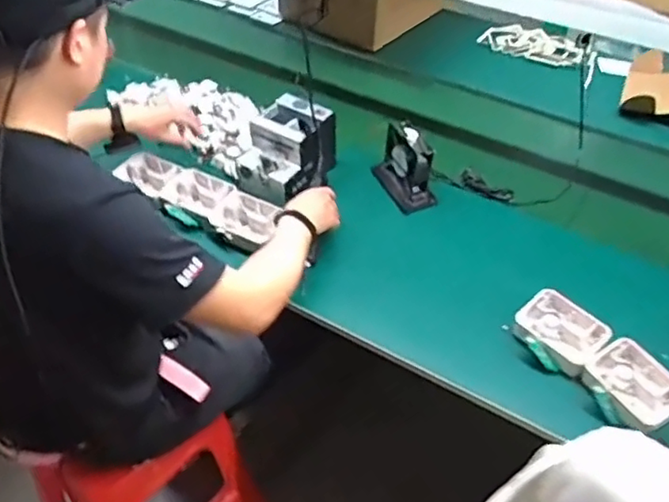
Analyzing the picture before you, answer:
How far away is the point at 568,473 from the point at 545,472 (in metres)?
0.030

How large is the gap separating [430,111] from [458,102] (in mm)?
80

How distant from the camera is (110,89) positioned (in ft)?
4.888

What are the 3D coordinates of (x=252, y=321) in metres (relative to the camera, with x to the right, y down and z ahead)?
(-0.113, 0.096, 0.876)

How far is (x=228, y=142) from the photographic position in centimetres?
135.8

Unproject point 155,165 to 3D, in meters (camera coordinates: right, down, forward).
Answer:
(-0.368, -0.177, 1.303)

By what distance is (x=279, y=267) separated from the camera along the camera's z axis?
3.137 ft

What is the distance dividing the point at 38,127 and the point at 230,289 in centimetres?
31.7

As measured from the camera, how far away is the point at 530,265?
1.251 m

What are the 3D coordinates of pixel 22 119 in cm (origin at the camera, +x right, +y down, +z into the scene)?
(-38.2, -16.2, 77.7)

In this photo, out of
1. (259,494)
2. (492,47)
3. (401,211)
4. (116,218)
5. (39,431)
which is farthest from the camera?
(492,47)

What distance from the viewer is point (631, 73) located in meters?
1.776

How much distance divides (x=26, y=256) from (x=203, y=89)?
77.8 cm

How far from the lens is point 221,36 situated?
187.1 centimetres

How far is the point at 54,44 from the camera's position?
0.759m

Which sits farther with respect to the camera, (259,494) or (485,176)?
(259,494)

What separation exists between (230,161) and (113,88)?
0.412 m

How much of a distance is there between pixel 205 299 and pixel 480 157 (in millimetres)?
680

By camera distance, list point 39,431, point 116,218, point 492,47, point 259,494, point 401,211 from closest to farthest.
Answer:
point 116,218, point 39,431, point 401,211, point 259,494, point 492,47

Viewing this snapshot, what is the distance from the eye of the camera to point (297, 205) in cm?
108.0

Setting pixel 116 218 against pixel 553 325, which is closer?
pixel 116 218

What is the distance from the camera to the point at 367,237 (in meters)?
1.241

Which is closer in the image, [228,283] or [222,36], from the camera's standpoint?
[228,283]
